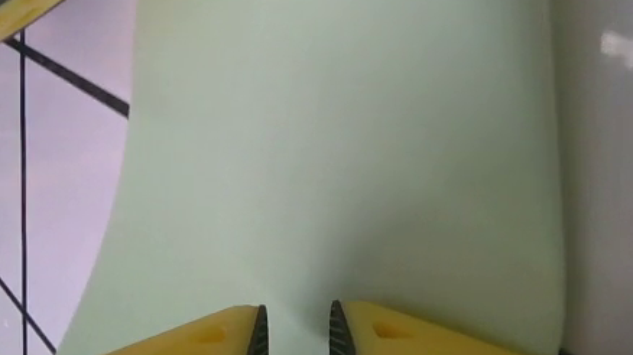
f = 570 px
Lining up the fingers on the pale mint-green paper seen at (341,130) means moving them 0.01 meters right and 0.03 meters up.
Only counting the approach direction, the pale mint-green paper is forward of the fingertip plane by 0.02 meters.
